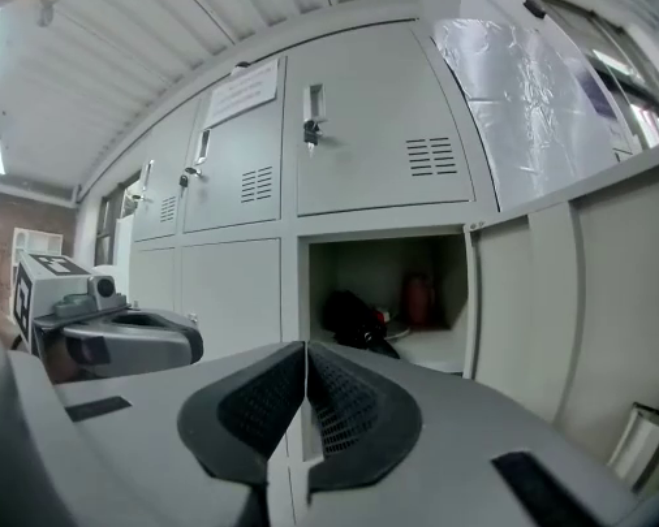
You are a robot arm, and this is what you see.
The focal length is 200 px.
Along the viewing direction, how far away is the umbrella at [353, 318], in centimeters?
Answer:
About 41.9 cm
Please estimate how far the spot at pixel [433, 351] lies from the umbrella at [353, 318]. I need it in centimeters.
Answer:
About 17.3 cm
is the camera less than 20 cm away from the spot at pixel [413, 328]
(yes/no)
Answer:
No
